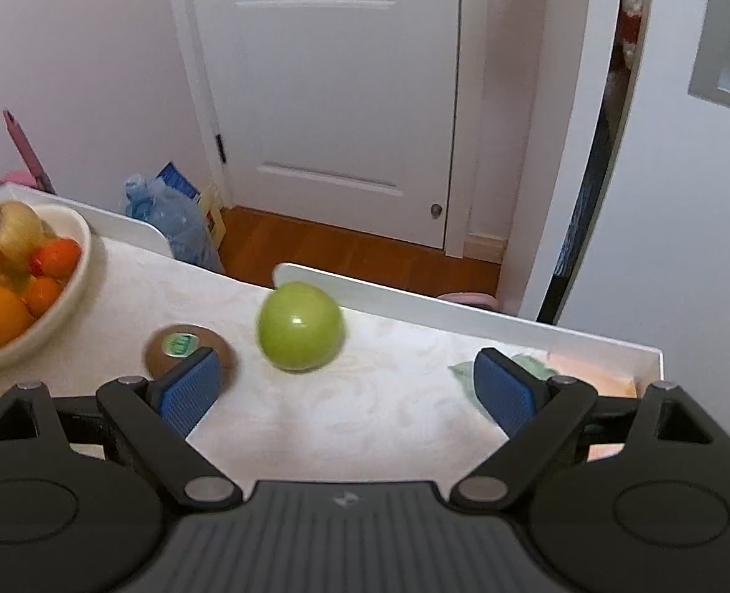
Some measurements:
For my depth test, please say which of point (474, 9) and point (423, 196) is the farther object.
Point (423, 196)
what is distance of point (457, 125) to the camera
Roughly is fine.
111 cm
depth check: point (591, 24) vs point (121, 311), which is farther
Point (121, 311)
